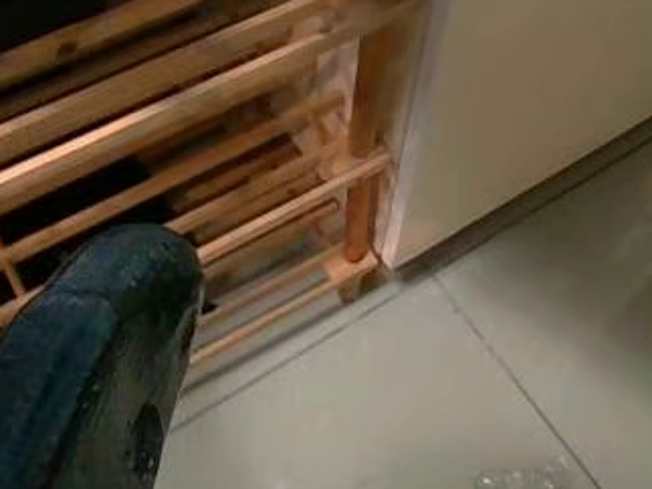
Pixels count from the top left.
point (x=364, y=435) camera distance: 83.1 cm
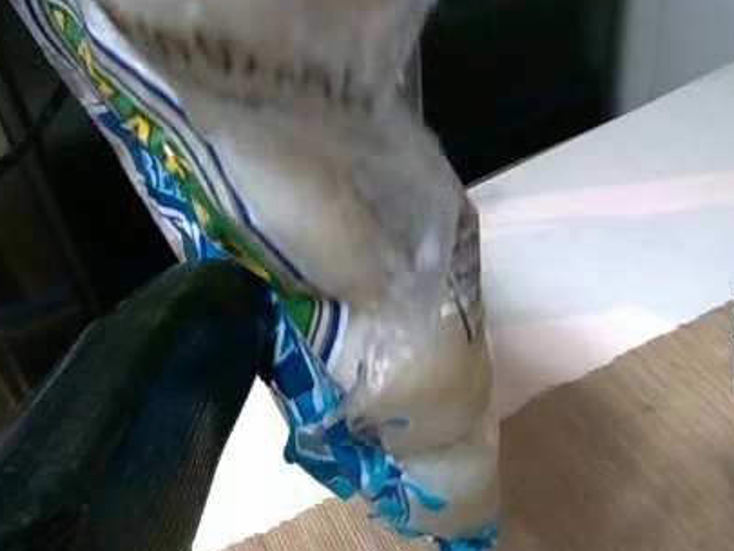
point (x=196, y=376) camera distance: 7.7 cm
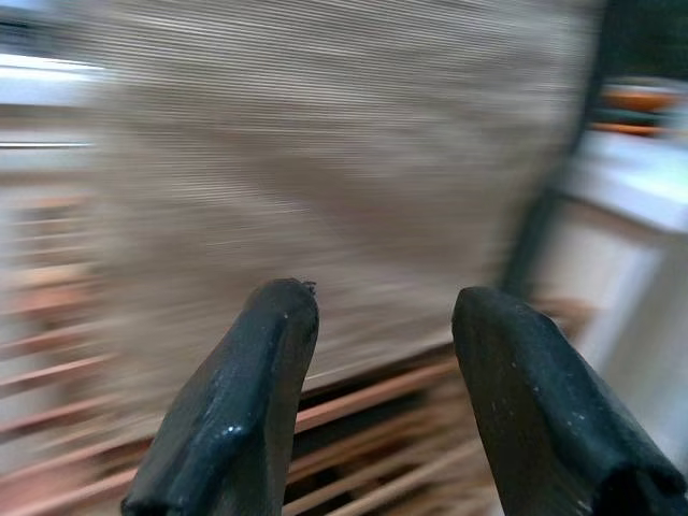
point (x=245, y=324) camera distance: 7.3 cm
